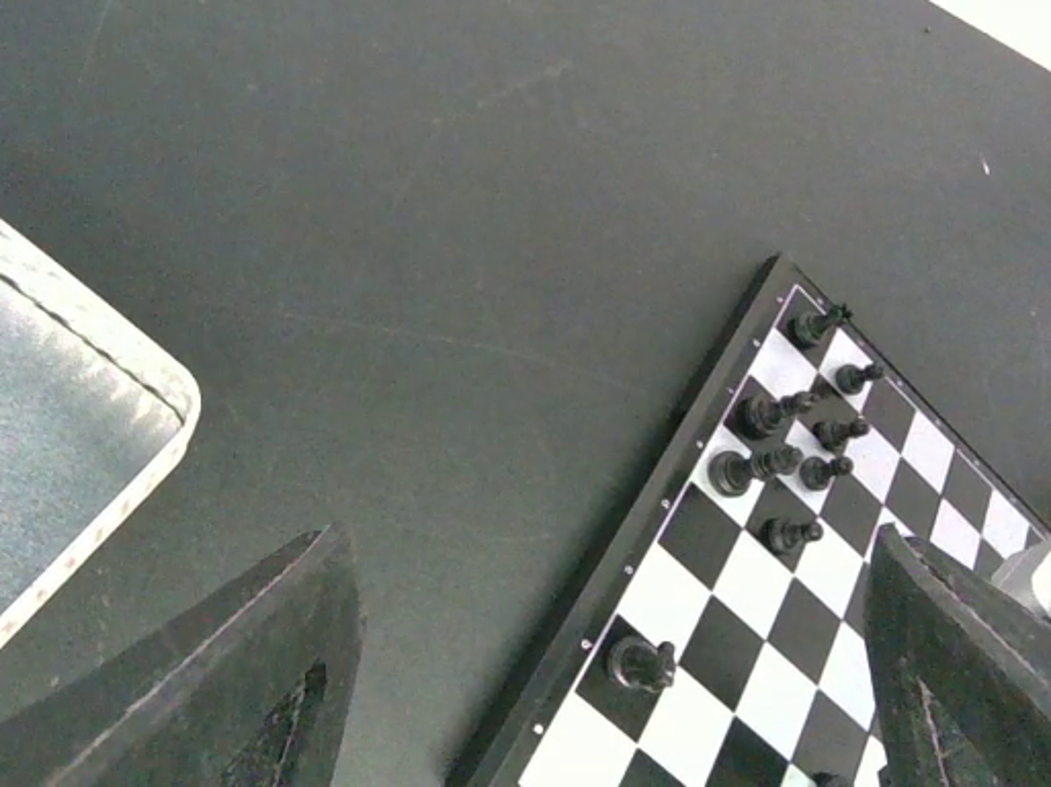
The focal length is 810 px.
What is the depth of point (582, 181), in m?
0.378
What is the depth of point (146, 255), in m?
0.269
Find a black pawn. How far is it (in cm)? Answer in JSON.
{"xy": [820, 470], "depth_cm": 35.7}
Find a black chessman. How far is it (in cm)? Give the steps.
Pixel: (642, 665)
Edge pixels: (606, 656), (674, 671)
Size in the image = √((674 - 606)² + (671 - 656)²) = 70 px
True size ≈ 2.5 cm
Distance = focal length · true size / size in the image = 810 · 2.5 / 70 = 28.9 cm
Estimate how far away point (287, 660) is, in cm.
7.6
